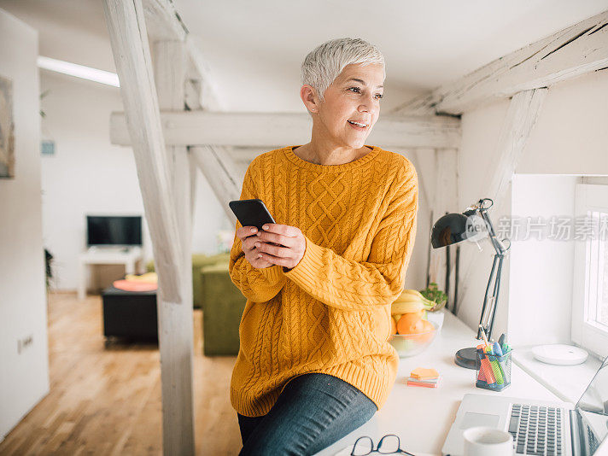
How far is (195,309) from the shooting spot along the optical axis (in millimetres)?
5871

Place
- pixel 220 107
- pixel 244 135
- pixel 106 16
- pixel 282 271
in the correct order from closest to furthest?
1. pixel 282 271
2. pixel 106 16
3. pixel 244 135
4. pixel 220 107

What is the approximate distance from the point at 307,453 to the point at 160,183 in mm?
1276

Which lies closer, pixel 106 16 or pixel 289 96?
pixel 106 16

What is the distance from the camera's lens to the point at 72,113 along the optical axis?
664 centimetres

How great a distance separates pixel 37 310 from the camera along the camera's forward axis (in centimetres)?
331

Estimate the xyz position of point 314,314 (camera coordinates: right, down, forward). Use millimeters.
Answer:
(26, 209, 1253)

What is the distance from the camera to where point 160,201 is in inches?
81.4

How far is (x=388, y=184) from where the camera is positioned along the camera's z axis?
1.24m

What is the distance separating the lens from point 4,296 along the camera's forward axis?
9.54 feet

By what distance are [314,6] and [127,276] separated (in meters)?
3.88

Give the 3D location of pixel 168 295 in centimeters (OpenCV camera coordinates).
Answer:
(-62, 31, 239)

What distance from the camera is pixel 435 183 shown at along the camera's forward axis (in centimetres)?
261

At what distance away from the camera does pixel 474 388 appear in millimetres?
1508

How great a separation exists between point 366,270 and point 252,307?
343mm

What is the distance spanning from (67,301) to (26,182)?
3350 mm

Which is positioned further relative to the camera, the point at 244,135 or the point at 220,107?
the point at 220,107

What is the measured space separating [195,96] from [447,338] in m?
1.66

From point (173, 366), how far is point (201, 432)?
63 cm

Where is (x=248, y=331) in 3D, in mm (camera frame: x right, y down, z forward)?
(-143, 267, 1339)

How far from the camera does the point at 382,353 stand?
1.28 metres

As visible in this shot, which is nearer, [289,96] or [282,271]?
[282,271]

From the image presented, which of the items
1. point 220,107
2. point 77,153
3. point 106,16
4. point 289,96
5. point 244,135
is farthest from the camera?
point 77,153
